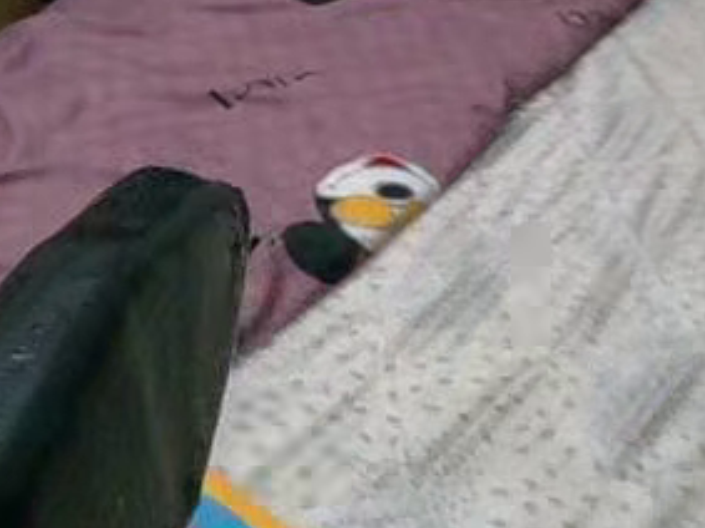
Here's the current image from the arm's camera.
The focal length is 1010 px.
Q: Checking: how far is point [584, 41] from my camera right now? I need it in centimeters.
A: 85.9 cm
Q: Work out how far point [412, 457] is from point [683, 352]. I need it in centimeters.
A: 17.4 cm
Q: How far off is point [198, 389] from whoever took this picture? I need it in centimeters.
A: 9.5 cm
Q: Seen from the camera, which is farther off, point [260, 212] or point [412, 457]?
A: Point [260, 212]
Q: Which is closest to the camera between point [683, 352] and point [297, 165]?
A: Point [683, 352]
Q: Between point [596, 452] and point [584, 41], what's the distance? I need it in centimeters.
A: 43.9 cm
Q: What's the 3D distance point [198, 389] to point [297, 165]? I need it in centimeters.
A: 61.4 cm
